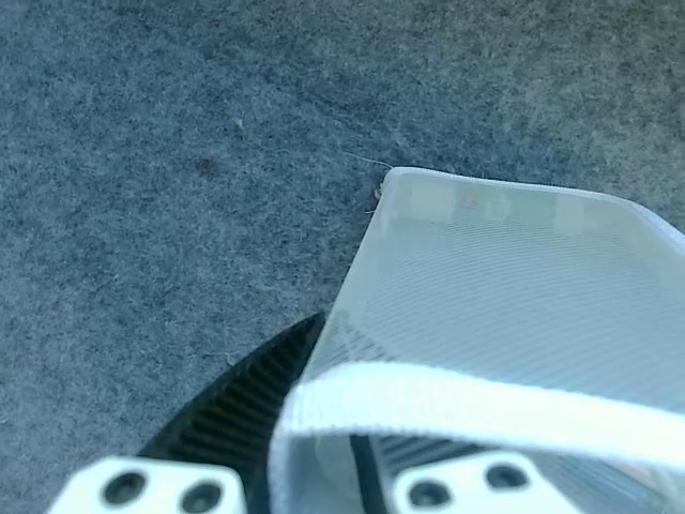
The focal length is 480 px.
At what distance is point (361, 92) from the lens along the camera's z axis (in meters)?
0.241

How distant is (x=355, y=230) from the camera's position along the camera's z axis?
24.6cm

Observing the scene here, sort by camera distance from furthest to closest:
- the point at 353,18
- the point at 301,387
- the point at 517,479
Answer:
the point at 353,18 → the point at 301,387 → the point at 517,479

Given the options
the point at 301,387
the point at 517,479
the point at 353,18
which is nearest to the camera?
the point at 517,479

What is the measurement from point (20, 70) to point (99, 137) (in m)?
0.053

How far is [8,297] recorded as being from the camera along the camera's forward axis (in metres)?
0.251

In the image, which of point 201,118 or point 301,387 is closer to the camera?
point 301,387

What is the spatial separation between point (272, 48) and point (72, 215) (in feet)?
0.436

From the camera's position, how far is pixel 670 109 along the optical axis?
23.9 centimetres

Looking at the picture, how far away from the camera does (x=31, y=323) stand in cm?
25.2

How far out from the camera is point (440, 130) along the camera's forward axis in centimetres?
24.2

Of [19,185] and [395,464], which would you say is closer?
[395,464]

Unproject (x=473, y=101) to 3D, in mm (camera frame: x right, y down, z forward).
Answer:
(65, -81, 241)

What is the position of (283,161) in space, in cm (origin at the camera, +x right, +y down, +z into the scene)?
(-3.0, -5.2, 24.4)

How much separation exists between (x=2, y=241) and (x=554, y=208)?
0.279m

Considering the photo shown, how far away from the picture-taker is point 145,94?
0.244 metres

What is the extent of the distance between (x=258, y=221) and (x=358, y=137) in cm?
6.6

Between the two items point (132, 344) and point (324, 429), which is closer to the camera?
point (324, 429)

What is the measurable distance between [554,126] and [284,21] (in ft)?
0.474

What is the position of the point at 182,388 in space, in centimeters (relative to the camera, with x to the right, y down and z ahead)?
(-8.4, 6.5, 25.2)

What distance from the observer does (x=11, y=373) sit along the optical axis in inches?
9.99

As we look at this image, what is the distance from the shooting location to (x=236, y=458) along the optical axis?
0.084 m

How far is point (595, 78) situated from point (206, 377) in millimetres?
248
